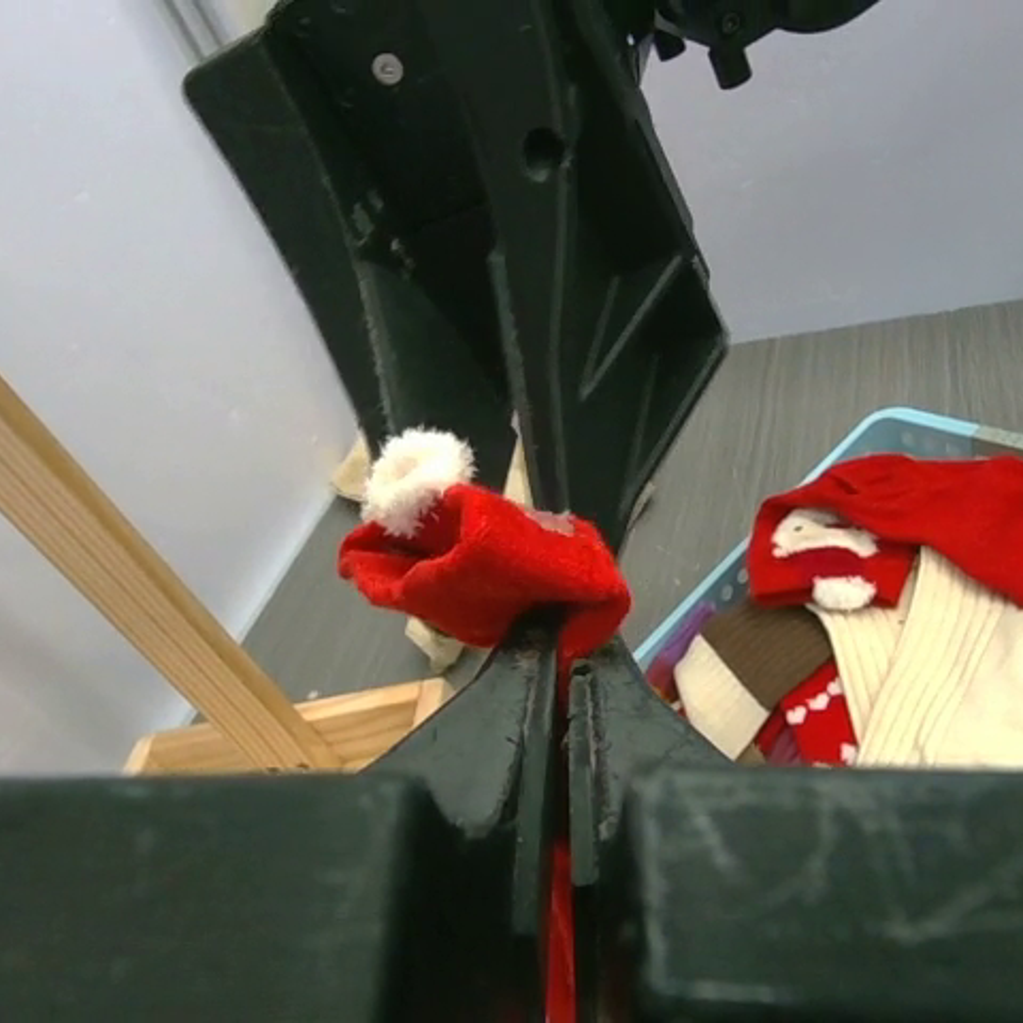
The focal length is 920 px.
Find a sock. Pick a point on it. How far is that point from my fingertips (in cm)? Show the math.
Where the fingertips would meet: pixel (559, 627), depth ~ 14.9 cm
Sock: pixel (459, 559), depth ~ 11.5 cm
Forward = object depth - fingertip depth = 11.5 - 14.9 = -3.4 cm
Right of the fingertips ~ -1.2 cm
Down from the fingertips ~ -1.3 cm
Straight-line distance = sqrt(forward**2 + right**2 + down**2) = sqrt((-3.4)**2 + (-1.2)**2 + (-1.3)**2) = 3.8 cm
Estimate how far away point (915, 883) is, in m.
0.032
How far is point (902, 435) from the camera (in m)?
0.553
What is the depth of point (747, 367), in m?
0.803
